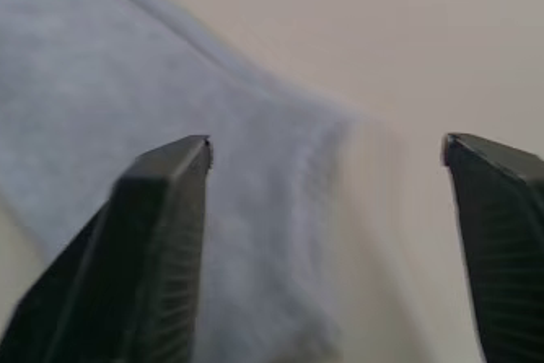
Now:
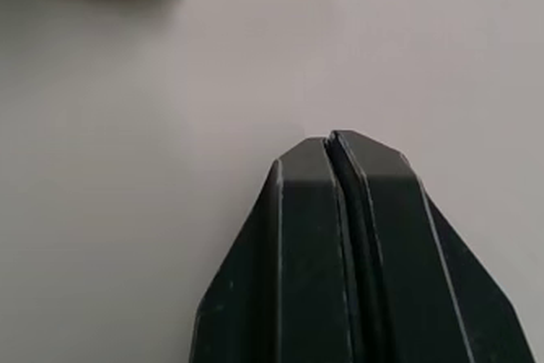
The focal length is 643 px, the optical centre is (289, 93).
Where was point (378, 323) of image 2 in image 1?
on the gripper
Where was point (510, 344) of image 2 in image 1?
on the gripper
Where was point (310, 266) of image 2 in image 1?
on the gripper
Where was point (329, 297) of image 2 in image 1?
on the gripper
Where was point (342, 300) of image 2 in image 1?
on the gripper
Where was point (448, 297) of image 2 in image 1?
on the gripper
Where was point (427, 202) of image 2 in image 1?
on the gripper
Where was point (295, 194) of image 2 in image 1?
on the gripper
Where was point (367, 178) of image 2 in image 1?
on the gripper
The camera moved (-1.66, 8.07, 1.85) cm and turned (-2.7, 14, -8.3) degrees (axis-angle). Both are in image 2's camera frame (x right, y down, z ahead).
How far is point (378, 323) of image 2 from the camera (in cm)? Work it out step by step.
Same point in image 1: it moves with the camera, so can't triangulate
Estimated depth ≈ 5.9 cm
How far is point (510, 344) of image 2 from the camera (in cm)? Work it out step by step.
Same point in image 1: it moves with the camera, so can't triangulate
Estimated depth ≈ 6.0 cm
